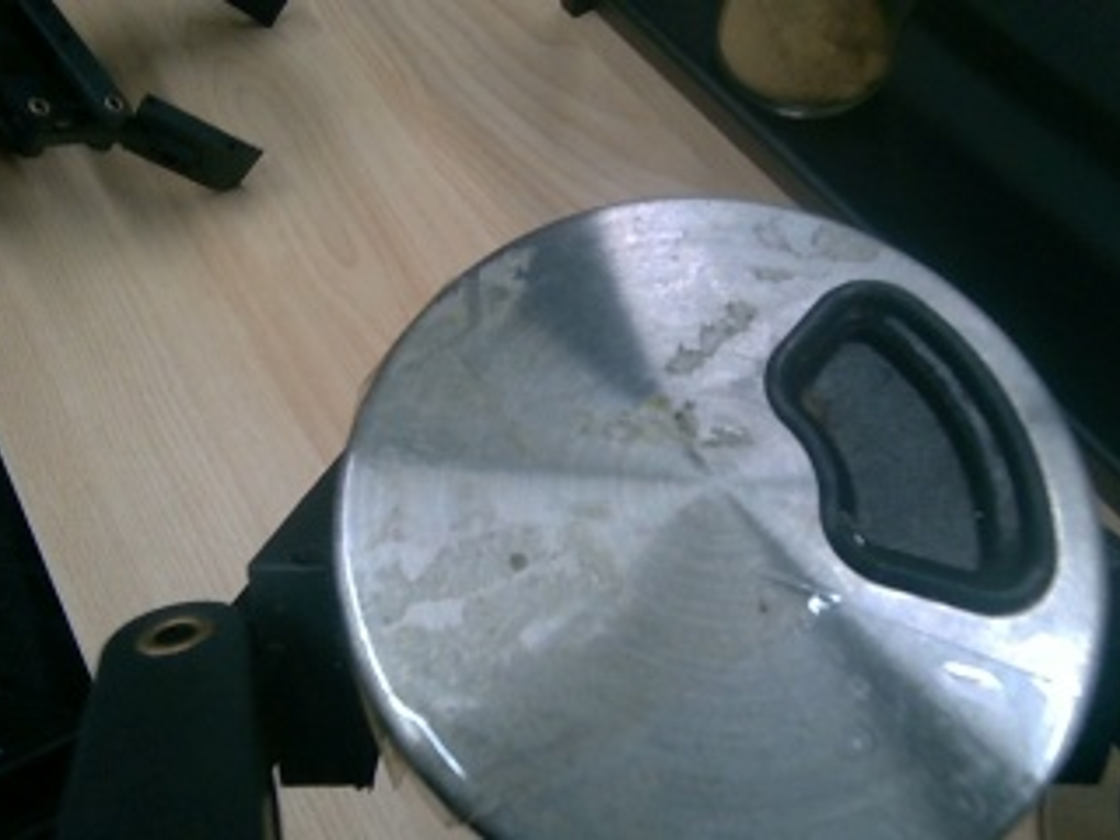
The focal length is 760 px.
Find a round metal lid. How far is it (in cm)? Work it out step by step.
Pixel: (649, 673)
Edge pixels: (341, 518), (1093, 518)
Size in the image = 1093 - 341 = 752 px
Actual size: about 7.2 cm
Depth = focal length * actual size / size in the image = 760 * 7.2 / 752 = 7.3 cm
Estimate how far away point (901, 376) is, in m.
0.079
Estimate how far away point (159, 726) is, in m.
0.058
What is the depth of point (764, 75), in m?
0.277
